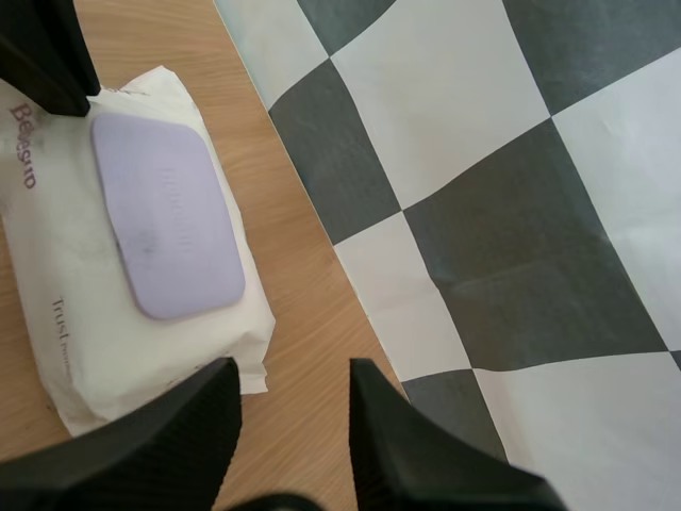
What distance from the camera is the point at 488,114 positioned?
0.917 feet

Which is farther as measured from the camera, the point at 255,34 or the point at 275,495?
the point at 255,34

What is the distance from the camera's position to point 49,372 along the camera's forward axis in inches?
7.82

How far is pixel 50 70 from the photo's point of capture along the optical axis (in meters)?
0.174

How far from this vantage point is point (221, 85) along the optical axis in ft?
1.275

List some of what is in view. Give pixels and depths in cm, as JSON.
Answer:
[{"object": "pack", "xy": [64, 309], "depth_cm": 18.6}]

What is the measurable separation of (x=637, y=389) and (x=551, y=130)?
0.177 meters

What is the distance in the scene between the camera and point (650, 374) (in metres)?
0.258

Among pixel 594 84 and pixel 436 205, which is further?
pixel 436 205

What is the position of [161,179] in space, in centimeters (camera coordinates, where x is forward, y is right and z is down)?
(22.6, -10.0, -4.4)

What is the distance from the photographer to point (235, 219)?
0.873 feet

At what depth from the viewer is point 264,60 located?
16.05 inches

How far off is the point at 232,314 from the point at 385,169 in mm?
205

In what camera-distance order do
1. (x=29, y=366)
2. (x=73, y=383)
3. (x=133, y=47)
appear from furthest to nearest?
1. (x=133, y=47)
2. (x=29, y=366)
3. (x=73, y=383)

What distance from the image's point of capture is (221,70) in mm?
396

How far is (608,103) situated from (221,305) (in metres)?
0.242

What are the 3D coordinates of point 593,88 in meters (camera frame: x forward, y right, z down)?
(0.229, 0.141, -0.096)

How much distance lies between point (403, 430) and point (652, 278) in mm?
238
